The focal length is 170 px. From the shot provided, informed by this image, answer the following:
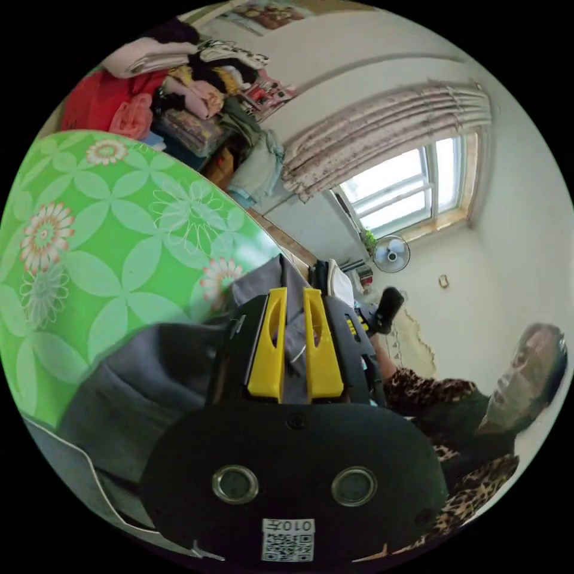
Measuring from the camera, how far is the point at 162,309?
134mm

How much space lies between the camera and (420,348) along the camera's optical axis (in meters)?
1.871

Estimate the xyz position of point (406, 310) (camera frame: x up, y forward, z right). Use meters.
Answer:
(-0.257, 2.204, 1.789)

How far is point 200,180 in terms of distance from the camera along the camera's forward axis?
21.7cm

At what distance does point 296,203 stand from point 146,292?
178.5cm

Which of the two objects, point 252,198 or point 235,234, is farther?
point 252,198

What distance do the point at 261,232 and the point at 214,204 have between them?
0.354 ft

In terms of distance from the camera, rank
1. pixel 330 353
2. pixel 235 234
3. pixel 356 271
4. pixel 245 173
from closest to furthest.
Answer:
1. pixel 330 353
2. pixel 235 234
3. pixel 245 173
4. pixel 356 271

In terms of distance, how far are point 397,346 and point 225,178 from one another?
2.729 metres

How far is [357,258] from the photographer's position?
263.3 centimetres

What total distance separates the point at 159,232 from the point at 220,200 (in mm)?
137

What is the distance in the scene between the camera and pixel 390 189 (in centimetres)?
171.8

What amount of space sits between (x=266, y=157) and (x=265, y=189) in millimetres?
249

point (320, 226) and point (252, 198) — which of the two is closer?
point (252, 198)

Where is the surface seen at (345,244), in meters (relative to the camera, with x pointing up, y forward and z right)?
(0.712, 2.343, 0.826)

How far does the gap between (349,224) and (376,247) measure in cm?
47.1

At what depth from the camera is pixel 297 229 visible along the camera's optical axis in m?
2.013

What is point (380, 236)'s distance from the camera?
2.392 metres

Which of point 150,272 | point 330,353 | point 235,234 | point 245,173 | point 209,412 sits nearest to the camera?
point 209,412

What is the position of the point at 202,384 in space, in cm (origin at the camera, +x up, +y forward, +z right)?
(-8.3, 12.9, -8.0)

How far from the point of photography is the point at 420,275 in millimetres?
2153

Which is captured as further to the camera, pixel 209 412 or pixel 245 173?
pixel 245 173

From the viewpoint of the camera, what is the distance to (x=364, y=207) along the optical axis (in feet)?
6.530
